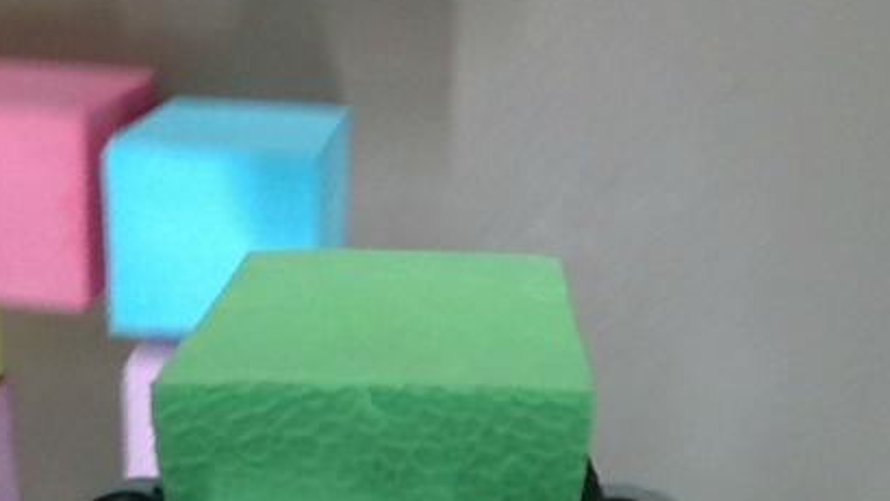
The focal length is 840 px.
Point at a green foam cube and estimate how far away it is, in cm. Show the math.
Location: (370, 413)
Edge pixels: (159, 455), (587, 455)
Span in pixels = 587 - 159 = 428 px
Actual span ≈ 5.7 cm
Distance = focal length * actual span / span in pixels = 840 * 5.7 / 428 = 11.2 cm
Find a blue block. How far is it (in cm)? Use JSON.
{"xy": [211, 183], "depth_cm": 23.6}
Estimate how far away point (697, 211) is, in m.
0.298
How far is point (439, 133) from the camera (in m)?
0.292
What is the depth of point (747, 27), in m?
0.281
